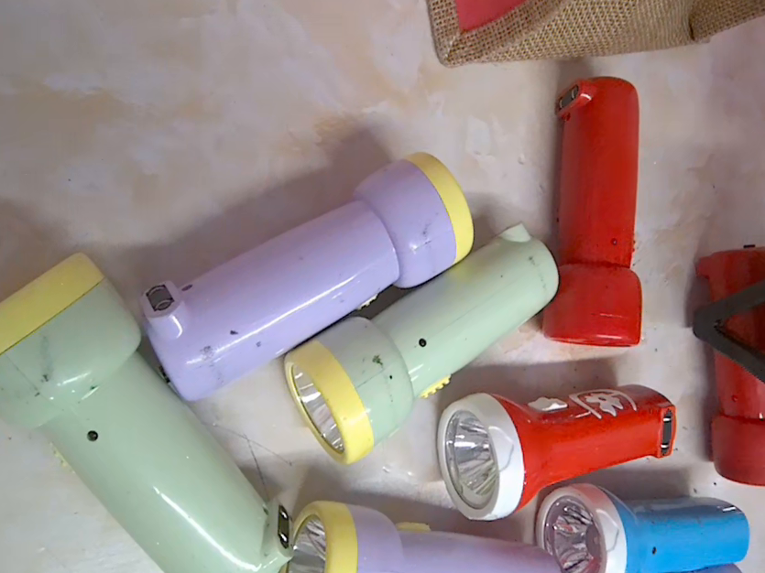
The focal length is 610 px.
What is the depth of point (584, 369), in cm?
32.2
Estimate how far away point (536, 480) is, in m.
0.252
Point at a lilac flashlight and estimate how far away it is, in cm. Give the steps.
Pixel: (224, 320)
Endpoints: (155, 353), (463, 195)
Size in the image = √((463 − 155)² + (353 − 195)²) = 346 px
Physical size ≈ 11.9 cm
Distance from the camera = focal length × physical size ÷ size in the image = 610 × 11.9 ÷ 346 = 21.0 cm
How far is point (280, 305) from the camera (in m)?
0.211
